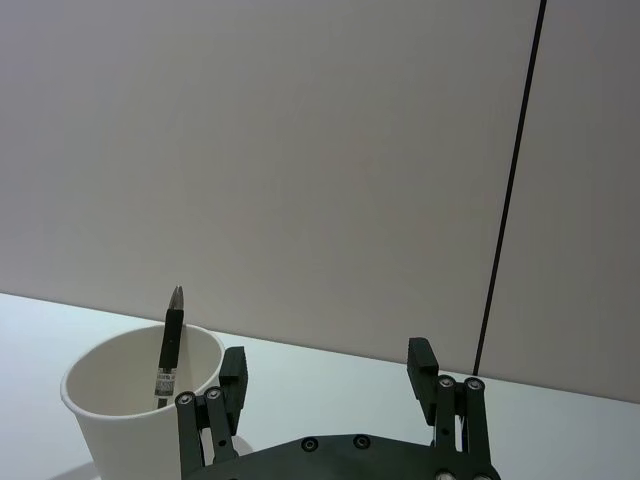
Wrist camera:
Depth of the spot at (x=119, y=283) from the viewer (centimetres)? 48.4 centimetres
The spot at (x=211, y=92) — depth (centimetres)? 36.4 centimetres
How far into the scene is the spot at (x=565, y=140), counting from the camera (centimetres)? 29.3 centimetres
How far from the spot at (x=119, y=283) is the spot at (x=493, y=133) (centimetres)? 44.3 centimetres
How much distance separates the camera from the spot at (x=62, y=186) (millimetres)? 454 millimetres
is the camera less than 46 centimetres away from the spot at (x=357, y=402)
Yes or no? yes
